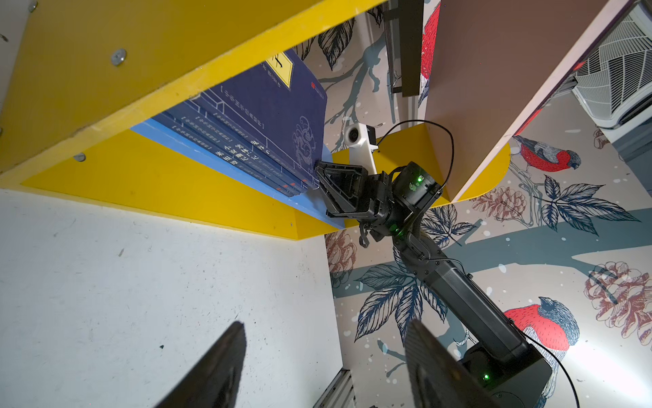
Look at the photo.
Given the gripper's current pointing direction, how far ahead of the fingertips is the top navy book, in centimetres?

17.6

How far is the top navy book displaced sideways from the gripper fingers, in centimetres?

left 5.0

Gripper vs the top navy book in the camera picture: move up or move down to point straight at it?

up

